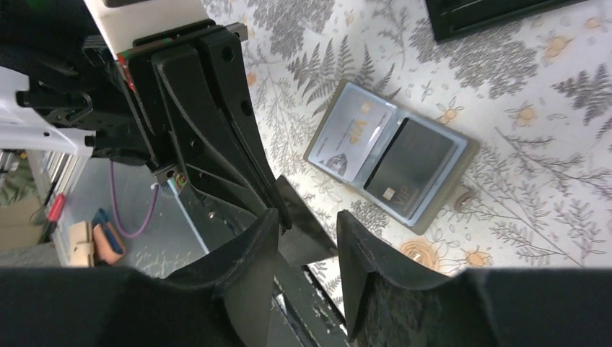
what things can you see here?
a dark card by the gripper, a holder with a pale card and a dark card in it, a black object at the top edge, a leaf-patterned tablecloth and some clutter off to the side.
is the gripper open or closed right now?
partly open, gripping a dark card
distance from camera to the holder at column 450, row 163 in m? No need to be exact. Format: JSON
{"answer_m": 0.29}
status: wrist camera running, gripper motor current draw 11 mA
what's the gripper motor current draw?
11 mA
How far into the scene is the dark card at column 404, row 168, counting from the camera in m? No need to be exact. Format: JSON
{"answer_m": 0.31}
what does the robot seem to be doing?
handling cards, maybe sorting them into a holder
